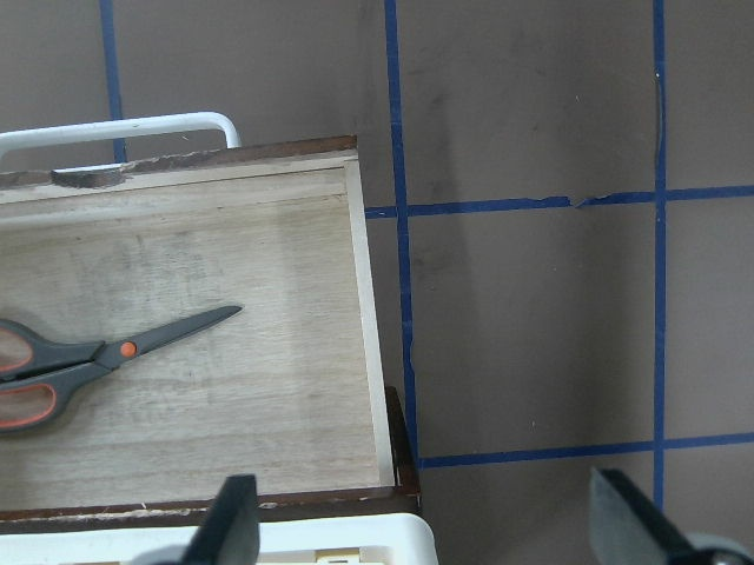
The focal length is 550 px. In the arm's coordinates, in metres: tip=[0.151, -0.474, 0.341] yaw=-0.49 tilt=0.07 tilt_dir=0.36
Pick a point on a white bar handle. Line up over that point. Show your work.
White bar handle: at (200, 120)
Spot straight below the gripper: (380, 328)
Error right in the picture ~ -0.116 m
Error up in the picture ~ 0.154 m
Picture right, in the arm's axes = (cos(yaw), sin(yaw)) = (cos(-0.49), sin(-0.49)) = (0.882, -0.471)
Picture up, in the arm's axes = (-sin(yaw), cos(yaw)) = (0.471, 0.882)
Move = error right * picture right + error up * picture up = -0.116 * (0.882, -0.471) + 0.154 * (0.471, 0.882) = (-0.030, 0.190) m
Target = tip + move = (0.151, -0.474) + (-0.030, 0.190) = (0.121, -0.284) m
Distance to move = sqrt((-0.030)**2 + 0.190**2) = 0.192 m
Lined up already (within 0.02 m)? 0.192 >= 0.02, so no
